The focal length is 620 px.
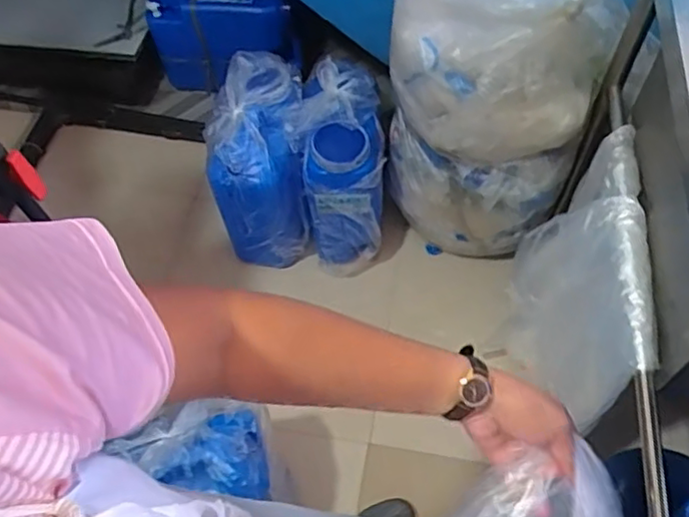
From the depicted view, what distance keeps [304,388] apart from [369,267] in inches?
47.59

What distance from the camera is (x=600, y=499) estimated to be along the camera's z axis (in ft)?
1.57

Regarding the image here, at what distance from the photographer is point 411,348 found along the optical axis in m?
0.49

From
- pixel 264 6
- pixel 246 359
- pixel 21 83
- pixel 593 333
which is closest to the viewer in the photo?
pixel 246 359

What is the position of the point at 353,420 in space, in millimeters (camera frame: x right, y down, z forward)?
(20, 376, 1449)

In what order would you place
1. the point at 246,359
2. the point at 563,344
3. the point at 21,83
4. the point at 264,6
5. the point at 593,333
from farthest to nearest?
the point at 21,83, the point at 264,6, the point at 563,344, the point at 593,333, the point at 246,359

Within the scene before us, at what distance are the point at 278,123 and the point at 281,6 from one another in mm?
577

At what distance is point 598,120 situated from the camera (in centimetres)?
125.5

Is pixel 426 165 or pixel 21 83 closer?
pixel 426 165

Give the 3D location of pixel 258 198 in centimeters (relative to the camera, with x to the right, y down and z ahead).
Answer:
(-19.6, -13.6, 142.4)

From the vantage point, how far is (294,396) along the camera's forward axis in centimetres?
47.2

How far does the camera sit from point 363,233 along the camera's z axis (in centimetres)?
152.3

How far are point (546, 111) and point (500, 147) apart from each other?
105 mm

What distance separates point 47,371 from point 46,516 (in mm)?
56

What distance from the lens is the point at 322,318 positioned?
1.562 feet

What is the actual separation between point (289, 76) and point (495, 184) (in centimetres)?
55.4

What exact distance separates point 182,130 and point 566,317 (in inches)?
53.20

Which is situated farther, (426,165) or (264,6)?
(264,6)

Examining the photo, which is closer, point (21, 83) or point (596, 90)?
point (596, 90)

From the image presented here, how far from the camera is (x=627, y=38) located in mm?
1111

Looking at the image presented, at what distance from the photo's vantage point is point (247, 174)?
1364 mm

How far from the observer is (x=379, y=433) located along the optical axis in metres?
1.44

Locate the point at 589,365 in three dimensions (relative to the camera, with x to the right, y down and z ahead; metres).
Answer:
(0.397, 0.173, 1.010)
